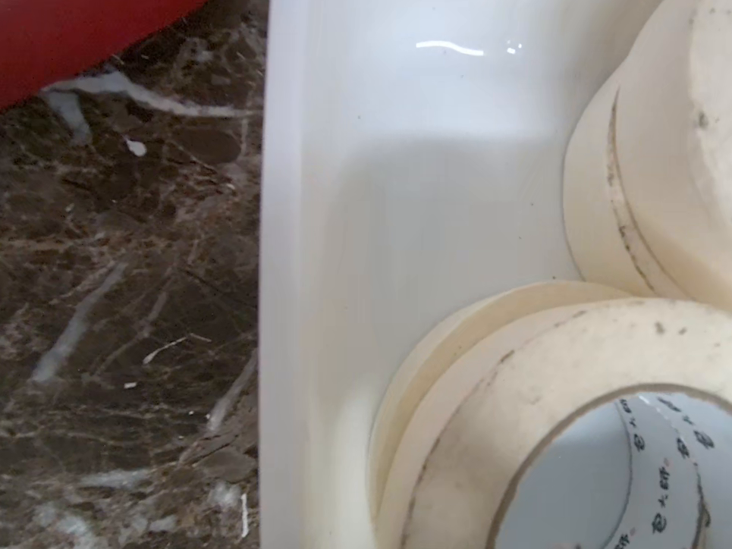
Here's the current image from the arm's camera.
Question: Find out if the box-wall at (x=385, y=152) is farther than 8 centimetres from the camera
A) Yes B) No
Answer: A) Yes

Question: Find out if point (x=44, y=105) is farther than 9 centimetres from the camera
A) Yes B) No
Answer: A) Yes

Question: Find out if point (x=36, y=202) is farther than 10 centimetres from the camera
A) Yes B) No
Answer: A) Yes

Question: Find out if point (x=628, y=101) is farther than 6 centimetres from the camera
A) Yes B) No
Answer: A) Yes

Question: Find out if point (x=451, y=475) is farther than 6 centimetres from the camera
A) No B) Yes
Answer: B) Yes

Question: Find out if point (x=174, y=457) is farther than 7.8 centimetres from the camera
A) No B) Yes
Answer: B) Yes

